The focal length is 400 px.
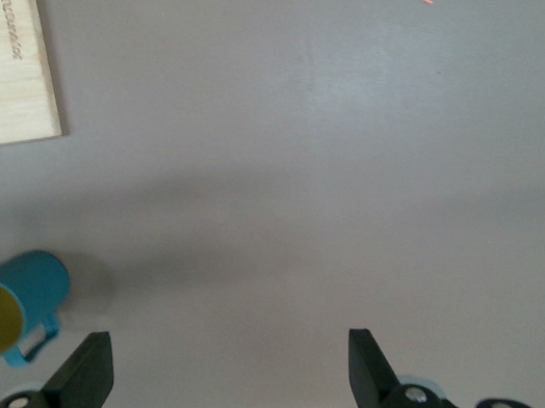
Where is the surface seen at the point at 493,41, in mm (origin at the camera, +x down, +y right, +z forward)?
(-173, 234, 427)

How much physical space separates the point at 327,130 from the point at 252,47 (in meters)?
0.120

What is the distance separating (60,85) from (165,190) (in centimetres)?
16.1

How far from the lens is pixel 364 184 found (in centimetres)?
45.4

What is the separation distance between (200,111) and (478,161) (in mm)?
313

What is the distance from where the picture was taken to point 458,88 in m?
0.436

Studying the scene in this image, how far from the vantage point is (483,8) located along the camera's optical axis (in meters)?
0.420

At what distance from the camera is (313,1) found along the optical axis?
415 mm

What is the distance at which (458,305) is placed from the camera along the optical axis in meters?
0.484

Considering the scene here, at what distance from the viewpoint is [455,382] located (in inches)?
19.81

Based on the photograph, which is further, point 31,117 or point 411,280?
point 411,280

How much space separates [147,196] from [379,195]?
26.1cm

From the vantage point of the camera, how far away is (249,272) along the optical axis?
1.543ft

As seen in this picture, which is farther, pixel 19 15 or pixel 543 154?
pixel 543 154

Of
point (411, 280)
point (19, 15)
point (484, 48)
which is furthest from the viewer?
point (411, 280)

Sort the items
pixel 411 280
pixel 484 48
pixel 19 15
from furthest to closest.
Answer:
pixel 411 280
pixel 484 48
pixel 19 15

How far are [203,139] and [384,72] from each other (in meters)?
0.209

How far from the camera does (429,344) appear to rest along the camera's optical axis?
0.493 meters

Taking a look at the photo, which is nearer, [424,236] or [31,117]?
[31,117]

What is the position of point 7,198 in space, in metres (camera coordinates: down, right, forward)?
(-0.006, -0.304, 0.447)

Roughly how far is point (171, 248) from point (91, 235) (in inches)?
3.71

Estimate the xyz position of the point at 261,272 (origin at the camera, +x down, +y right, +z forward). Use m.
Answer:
(0.079, -0.013, 0.471)

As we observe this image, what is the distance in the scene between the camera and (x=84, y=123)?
1.420 feet
